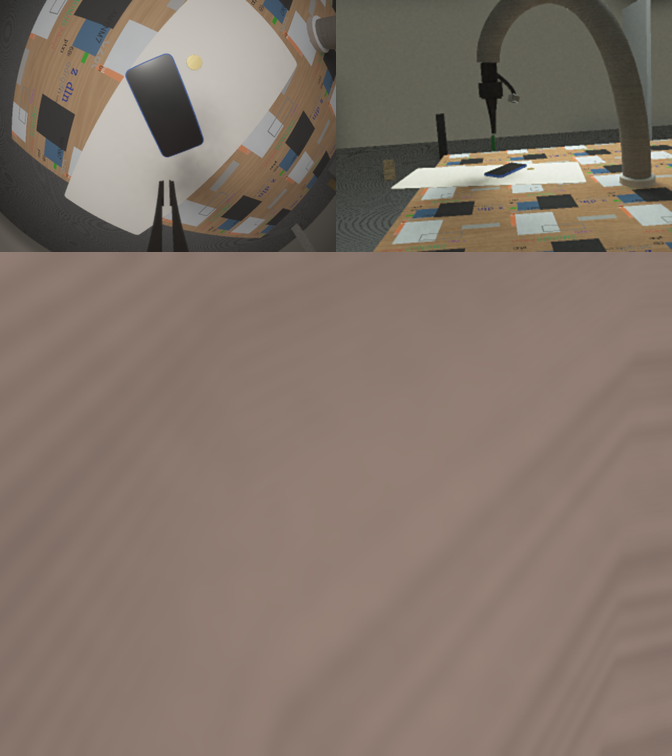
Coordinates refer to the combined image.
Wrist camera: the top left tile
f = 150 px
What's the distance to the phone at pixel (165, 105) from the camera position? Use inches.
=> 8.3 in or so.
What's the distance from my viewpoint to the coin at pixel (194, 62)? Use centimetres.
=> Its depth is about 19.8 cm.
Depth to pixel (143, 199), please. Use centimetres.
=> Estimated at 27.9 cm.
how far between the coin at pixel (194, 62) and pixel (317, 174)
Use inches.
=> About 22.0 in.
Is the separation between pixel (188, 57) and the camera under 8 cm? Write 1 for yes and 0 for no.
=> 0
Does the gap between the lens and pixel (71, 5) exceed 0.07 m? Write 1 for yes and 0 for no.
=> 1
